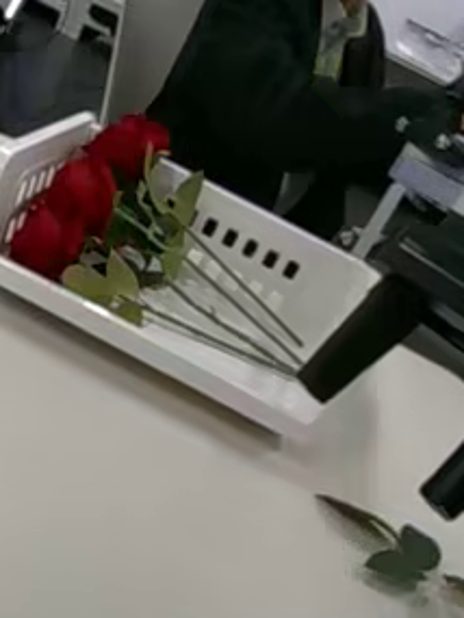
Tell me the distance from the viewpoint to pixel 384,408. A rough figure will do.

93 centimetres

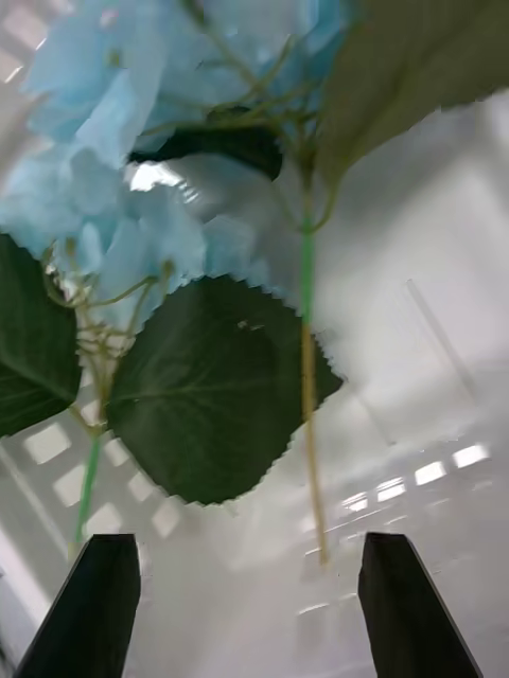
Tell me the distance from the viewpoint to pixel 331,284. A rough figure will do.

22 centimetres

